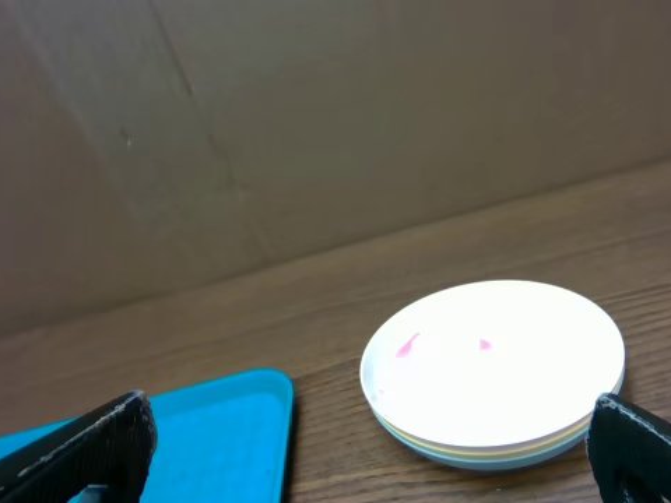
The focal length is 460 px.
[request] Could you tell me how far apart the spot at (x=617, y=179) and the spot at (x=538, y=296) really are? Use millimetres.
[reply] 304 mm.
[request] Give the depth of the spot at (x=495, y=316) relative to the camera. Use millimetres.
[reply] 374 mm.
[request] Is the separation between the spot at (x=604, y=431) and the camera under 150 mm? Write 1 for yes and 0 for no.
[reply] 1
[request] What's the camera-distance offset of the spot at (x=197, y=313) beyond the spot at (x=538, y=296)? Use millimetres.
[reply] 240 mm.
[request] Relative to the camera, is the spot at (x=617, y=179) farther off than the spot at (x=587, y=277)? Write 1 for yes and 0 for no.
[reply] 1
[request] The spot at (x=91, y=126) is how far from the camera? Use millimetres.
[reply] 587 mm.
